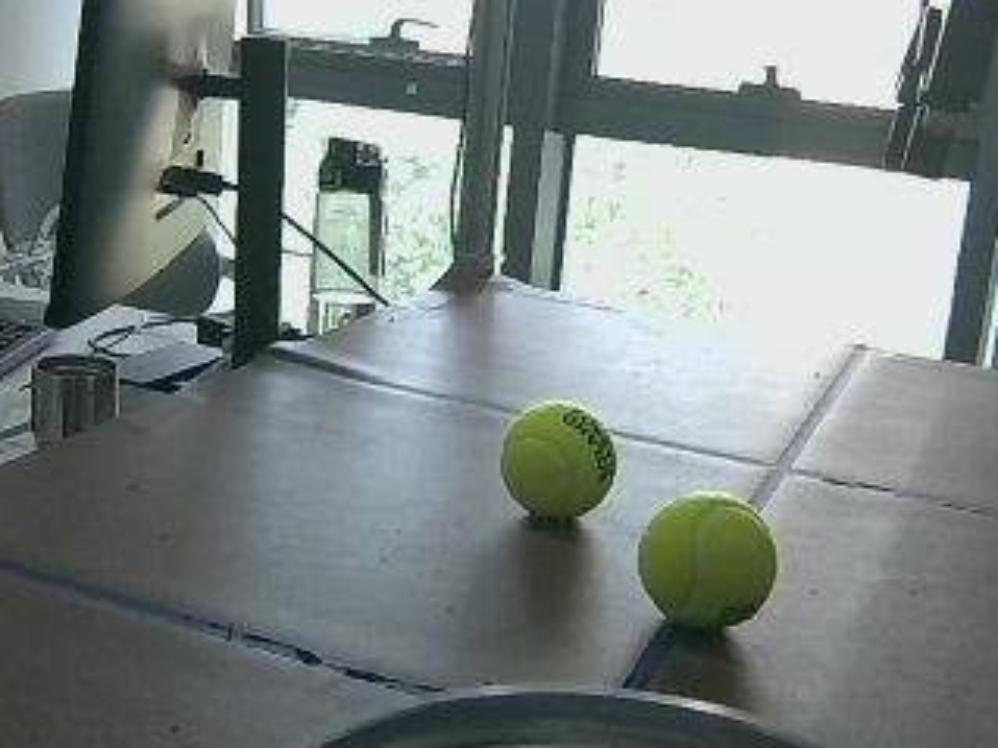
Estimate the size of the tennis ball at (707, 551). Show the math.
Actual size ≈ 6.4 cm
Edge pixels: (707, 492), (707, 627)
Apparent size = 627 - 492 = 135 px
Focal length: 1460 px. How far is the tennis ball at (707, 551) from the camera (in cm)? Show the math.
Depth = focal length * actual size / apparent size = 1460 * 6.4 / 135 = 69.2 cm
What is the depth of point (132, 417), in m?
0.950
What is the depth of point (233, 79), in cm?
124.7
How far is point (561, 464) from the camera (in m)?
0.817
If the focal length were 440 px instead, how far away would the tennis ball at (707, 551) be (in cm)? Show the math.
Depth = focal length * actual size / apparent size = 440 * 6.4 / 135 = 20.9 cm
